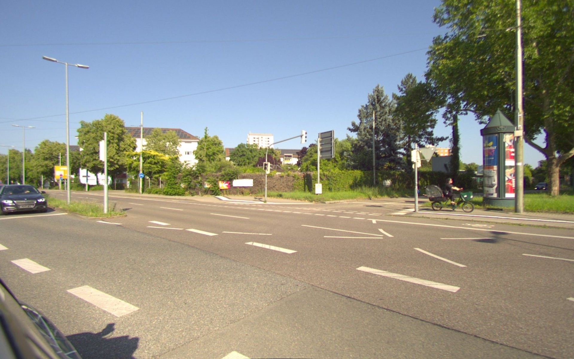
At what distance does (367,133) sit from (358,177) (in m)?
10.1

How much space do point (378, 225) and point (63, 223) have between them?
38.9 ft

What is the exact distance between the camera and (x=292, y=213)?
1500cm

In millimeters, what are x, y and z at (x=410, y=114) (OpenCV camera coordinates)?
(12176, -5928, 28462)

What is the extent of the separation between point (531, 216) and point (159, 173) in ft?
137

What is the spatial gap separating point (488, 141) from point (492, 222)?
772 centimetres

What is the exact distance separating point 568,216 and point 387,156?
2784cm

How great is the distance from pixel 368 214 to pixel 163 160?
110 ft

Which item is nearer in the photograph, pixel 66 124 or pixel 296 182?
pixel 66 124

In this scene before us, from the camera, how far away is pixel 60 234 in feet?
28.9

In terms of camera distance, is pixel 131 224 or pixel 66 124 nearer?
pixel 131 224

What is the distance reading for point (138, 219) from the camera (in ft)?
41.8

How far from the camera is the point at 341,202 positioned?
2440 centimetres

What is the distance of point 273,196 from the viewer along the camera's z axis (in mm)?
28498

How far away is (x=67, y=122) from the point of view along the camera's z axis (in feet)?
60.1

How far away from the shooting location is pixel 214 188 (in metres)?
31.8

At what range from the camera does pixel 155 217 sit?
13.3 metres

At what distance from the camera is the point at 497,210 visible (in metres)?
15.4

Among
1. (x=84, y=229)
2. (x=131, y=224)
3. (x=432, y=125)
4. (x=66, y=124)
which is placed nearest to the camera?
(x=84, y=229)

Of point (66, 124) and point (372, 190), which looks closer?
point (66, 124)

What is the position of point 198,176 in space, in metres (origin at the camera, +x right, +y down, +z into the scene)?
(-9.27, -0.24, 32.80)

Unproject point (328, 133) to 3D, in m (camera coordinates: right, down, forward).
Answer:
(4.08, -3.84, 26.47)

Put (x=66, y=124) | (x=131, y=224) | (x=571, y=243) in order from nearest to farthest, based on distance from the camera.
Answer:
(x=571, y=243) → (x=131, y=224) → (x=66, y=124)
